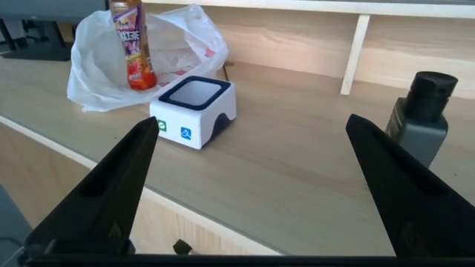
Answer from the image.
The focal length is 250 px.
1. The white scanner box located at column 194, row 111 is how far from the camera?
about 34 centimeters
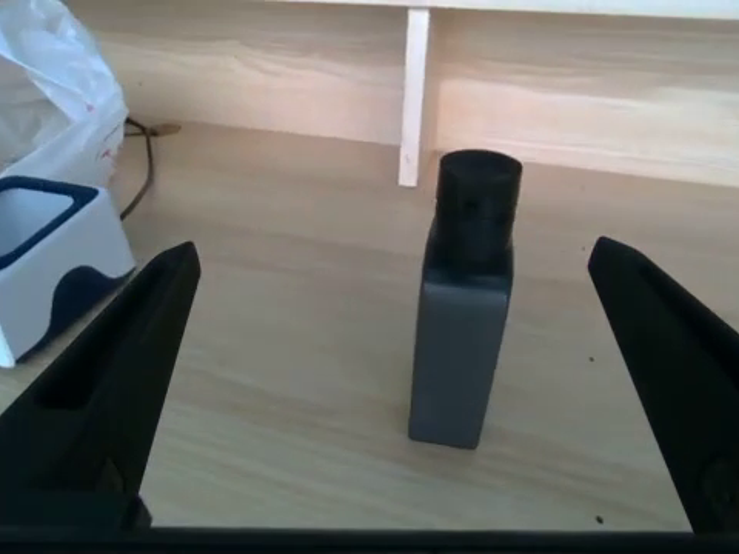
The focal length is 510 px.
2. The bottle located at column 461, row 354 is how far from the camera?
about 21 centimeters
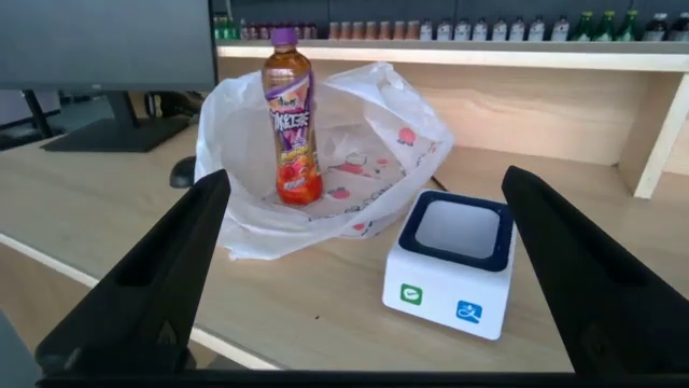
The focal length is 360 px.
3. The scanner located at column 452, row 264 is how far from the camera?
about 29 centimeters
